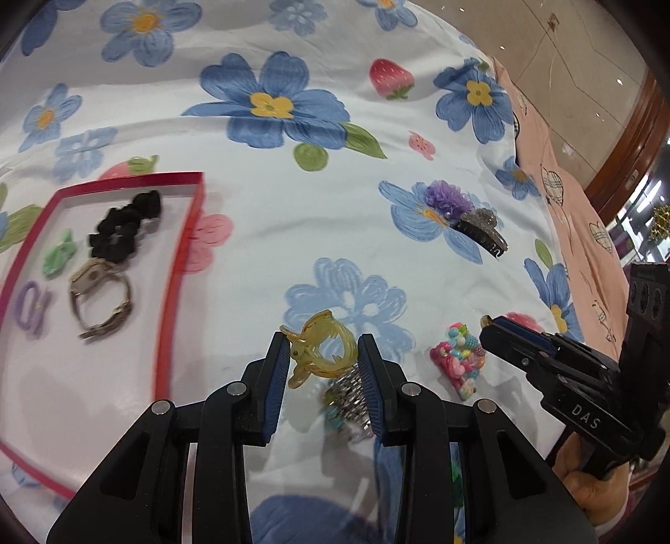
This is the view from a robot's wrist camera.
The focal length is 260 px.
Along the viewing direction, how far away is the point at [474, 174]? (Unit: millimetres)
497 millimetres
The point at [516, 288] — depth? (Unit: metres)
0.300 metres
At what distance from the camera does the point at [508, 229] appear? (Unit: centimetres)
44.0 centimetres
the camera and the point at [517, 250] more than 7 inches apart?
yes
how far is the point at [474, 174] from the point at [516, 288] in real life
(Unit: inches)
13.0 inches
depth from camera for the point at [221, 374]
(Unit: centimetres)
15.2 centimetres
